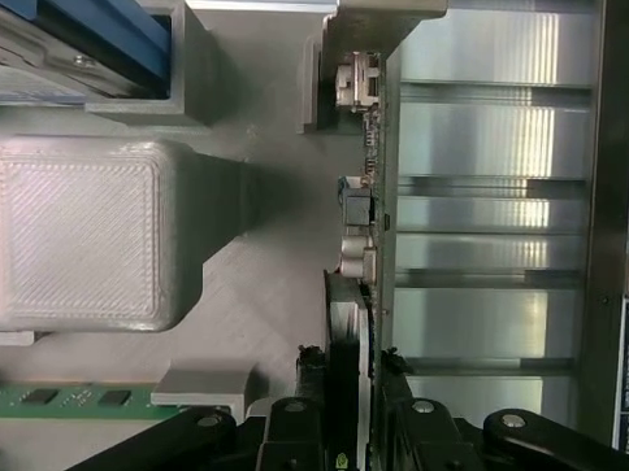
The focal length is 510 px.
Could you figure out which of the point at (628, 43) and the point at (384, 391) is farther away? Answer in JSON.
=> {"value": "point at (628, 43)"}
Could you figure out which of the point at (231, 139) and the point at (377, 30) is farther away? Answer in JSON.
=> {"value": "point at (231, 139)"}
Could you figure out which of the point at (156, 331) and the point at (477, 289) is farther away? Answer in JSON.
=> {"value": "point at (477, 289)"}
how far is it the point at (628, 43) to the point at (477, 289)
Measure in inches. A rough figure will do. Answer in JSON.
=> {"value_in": 5}
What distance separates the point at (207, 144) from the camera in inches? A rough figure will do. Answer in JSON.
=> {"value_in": 8}
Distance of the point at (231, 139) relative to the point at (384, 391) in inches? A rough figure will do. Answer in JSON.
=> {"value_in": 5}
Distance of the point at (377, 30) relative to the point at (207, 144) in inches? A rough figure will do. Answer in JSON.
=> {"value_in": 4}
